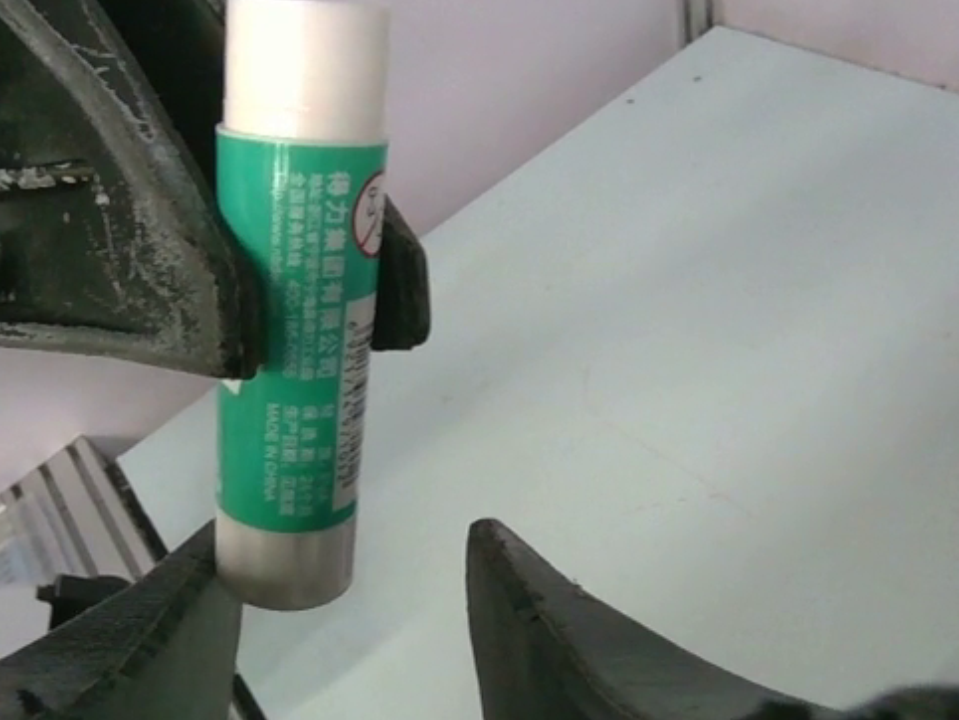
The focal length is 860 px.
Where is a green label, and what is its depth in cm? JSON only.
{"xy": [297, 189], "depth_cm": 9.1}
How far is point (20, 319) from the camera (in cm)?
13.0
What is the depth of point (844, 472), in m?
0.507
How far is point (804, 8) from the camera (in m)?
0.763
